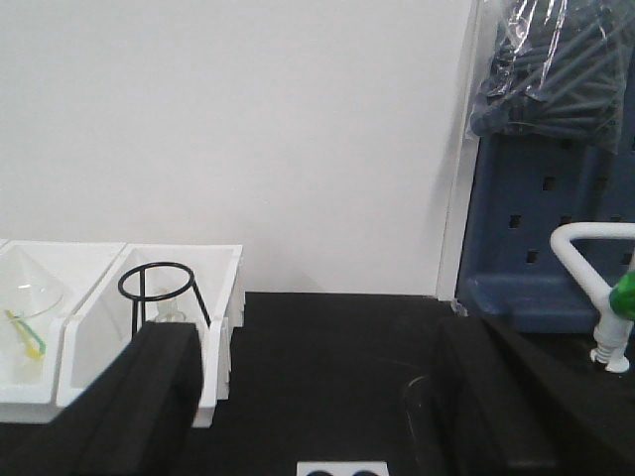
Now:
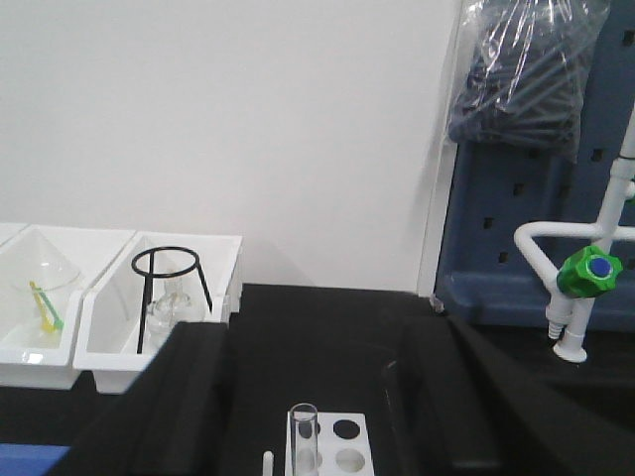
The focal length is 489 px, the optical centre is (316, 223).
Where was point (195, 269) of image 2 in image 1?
[190, 287]
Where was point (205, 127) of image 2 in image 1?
[199, 125]
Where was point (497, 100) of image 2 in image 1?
[527, 87]
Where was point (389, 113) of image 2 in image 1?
[402, 103]
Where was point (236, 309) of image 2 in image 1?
[239, 324]
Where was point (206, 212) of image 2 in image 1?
[204, 218]
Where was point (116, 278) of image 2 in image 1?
[105, 297]
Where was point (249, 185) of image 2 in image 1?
[249, 187]
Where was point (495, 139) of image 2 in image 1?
[525, 130]
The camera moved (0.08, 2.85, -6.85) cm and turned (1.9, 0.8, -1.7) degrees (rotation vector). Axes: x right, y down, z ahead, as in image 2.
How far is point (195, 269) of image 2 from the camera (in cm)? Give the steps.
In image 1: (190, 287)
Lens distortion: small
Corrected for the turn = (190, 287) rotated by (-1.9, -0.8, 1.7) degrees = (180, 300)
Disparity in y = 300 − 269 = 31 px
Pixels from centre = 300 − 223 = 77 px
Depth = (focal length × move down − pixels from centre × move ahead) ÷ disparity = (489 × 2.85 − 77 × (-6.85)) ÷ 31 = (1393.65 − (-527.45)) ÷ 31 = 1921.1 ÷ 31 = 62.0 cm
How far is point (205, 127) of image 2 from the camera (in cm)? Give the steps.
In image 1: (199, 125)
Lens distortion: small
Corrected for the turn = (199, 125) rotated by (-1.9, -0.8, 1.7) degrees = (195, 138)
Disparity in y = 138 − 127 = 11 px
Pixels from centre = 138 − 223 = -85 px
Depth = (focal length × move down − pixels from centre × move ahead) ÷ disparity = (489 × 2.85 − (-85) × (-6.85)) ÷ 11 = (1393.65 − 582.25) ÷ 11 = 811.4 ÷ 11 = 73.8 cm
